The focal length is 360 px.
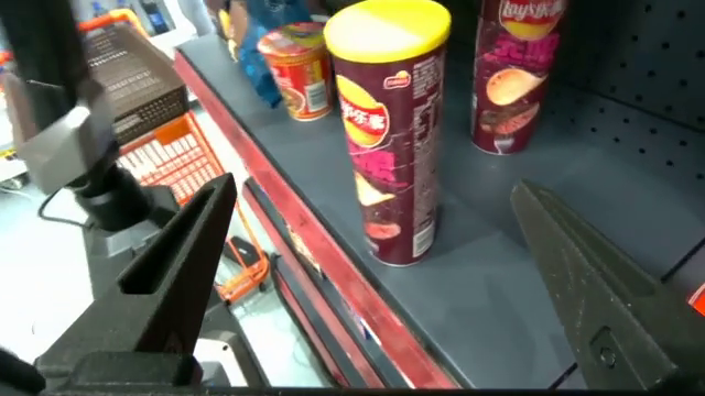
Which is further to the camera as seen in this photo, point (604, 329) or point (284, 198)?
point (284, 198)

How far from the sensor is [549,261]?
9.8 cm

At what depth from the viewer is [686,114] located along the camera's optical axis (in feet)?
1.00

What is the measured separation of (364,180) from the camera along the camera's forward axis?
267mm

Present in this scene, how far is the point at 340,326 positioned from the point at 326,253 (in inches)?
15.38

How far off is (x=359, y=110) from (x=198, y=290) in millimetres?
154

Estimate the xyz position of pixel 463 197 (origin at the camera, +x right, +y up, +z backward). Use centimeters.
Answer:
(11.6, 0.0, -37.1)

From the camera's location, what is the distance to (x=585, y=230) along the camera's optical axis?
0.09 metres

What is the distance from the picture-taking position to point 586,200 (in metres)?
0.34

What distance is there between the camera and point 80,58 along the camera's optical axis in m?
0.36

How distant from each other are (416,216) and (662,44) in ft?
0.83

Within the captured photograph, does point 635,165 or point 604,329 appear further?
point 635,165

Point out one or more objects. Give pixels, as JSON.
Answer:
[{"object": "orange cart", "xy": [165, 154]}]

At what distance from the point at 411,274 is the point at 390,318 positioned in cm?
4.4

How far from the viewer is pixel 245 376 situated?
1.335 ft

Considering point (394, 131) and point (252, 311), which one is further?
point (252, 311)

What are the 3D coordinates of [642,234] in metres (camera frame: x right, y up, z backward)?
(0.250, -0.032, -0.305)

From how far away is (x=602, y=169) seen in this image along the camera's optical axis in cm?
35.6
